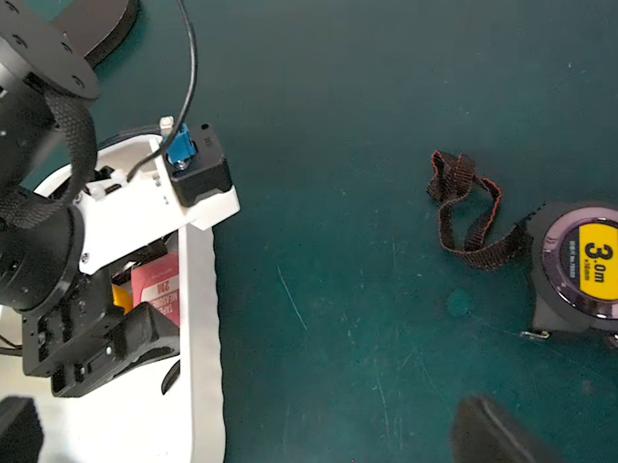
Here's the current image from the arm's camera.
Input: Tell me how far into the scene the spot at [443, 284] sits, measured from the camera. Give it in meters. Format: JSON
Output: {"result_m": 0.297}
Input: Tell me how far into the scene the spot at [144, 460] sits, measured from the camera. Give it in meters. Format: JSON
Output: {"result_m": 0.306}
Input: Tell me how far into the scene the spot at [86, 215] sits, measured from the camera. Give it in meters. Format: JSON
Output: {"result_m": 0.226}
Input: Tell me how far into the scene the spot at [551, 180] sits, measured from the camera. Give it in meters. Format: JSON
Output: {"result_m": 0.303}
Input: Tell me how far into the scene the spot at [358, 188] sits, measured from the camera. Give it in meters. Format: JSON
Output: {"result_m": 0.336}
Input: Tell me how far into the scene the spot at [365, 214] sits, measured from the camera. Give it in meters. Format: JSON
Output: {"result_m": 0.327}
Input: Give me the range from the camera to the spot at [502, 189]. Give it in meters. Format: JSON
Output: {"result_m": 0.309}
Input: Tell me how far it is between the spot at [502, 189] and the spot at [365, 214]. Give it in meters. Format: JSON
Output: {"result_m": 0.085}
